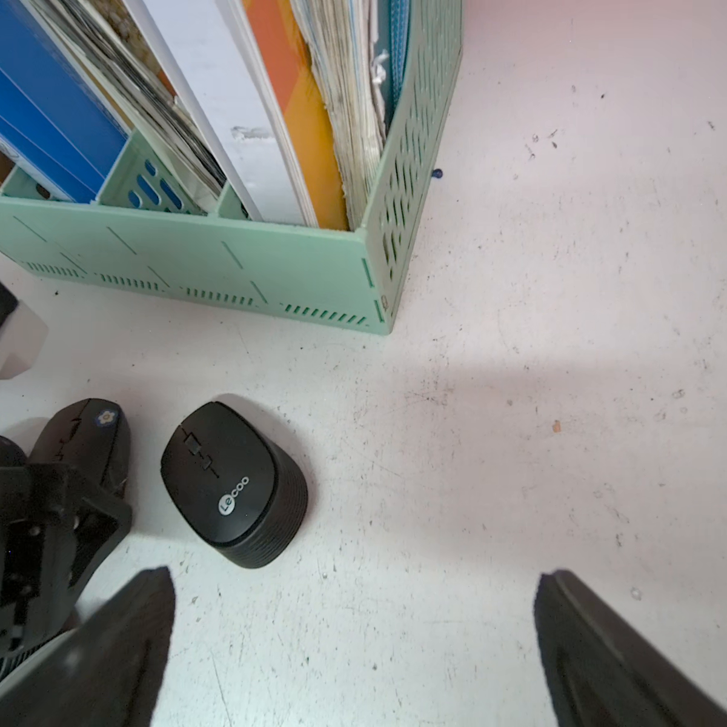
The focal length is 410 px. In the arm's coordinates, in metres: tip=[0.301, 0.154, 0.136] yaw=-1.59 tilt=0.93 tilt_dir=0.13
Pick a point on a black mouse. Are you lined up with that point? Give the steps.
Black mouse: pixel (234, 483)
Spot straight below the gripper: (410, 584)
Error right in the image ~ -0.089 m
Error up in the image ~ 0.044 m
Image right, in the arm's axes = (cos(yaw), sin(yaw)) = (cos(-1.59), sin(-1.59)) = (-0.019, -1.000)
Image up, in the arm's axes = (-sin(yaw), cos(yaw)) = (1.000, -0.019)
Move = error right * image right + error up * image up = -0.089 * (-0.019, -1.000) + 0.044 * (1.000, -0.019) = (0.046, 0.088) m
New position = tip + move = (0.301, 0.154) + (0.046, 0.088) = (0.347, 0.242) m
Distance to move = sqrt(0.046**2 + 0.088**2) = 0.099 m
Lined up (within 0.02 m)? 0.099 >= 0.02, so no
